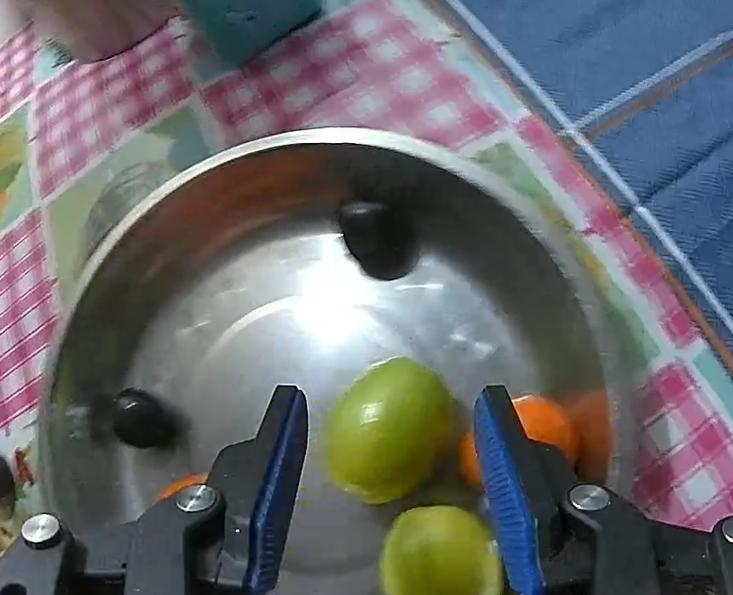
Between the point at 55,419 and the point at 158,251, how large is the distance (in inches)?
3.56

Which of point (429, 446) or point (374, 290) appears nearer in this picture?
point (429, 446)

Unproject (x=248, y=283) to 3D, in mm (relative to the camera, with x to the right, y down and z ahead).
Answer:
(-52, -6, 227)

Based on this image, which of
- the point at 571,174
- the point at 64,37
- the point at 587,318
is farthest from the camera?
the point at 64,37

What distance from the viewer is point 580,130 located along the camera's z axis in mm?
213

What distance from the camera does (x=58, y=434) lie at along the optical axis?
7.77 inches

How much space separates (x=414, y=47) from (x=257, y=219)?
122 mm

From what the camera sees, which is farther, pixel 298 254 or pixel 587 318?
pixel 298 254

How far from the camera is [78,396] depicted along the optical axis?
208 mm

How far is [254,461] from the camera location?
9.1cm

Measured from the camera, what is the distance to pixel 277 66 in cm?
26.5

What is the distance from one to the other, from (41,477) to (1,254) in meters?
0.166

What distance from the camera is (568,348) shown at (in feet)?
0.547

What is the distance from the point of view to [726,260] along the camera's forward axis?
0.591 feet

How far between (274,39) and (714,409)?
28.6 cm

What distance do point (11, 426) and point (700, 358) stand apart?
337mm

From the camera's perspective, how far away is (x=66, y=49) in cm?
31.2

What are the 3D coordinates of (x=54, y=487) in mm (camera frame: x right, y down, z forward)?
(-135, 84, 186)

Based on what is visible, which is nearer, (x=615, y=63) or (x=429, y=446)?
(x=429, y=446)

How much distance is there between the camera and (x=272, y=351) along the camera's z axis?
21.7 cm

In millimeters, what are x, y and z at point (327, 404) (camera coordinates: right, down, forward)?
(-15, 43, 204)

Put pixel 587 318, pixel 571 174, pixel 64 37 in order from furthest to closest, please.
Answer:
pixel 64 37, pixel 571 174, pixel 587 318

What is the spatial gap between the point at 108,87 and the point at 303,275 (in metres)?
0.207
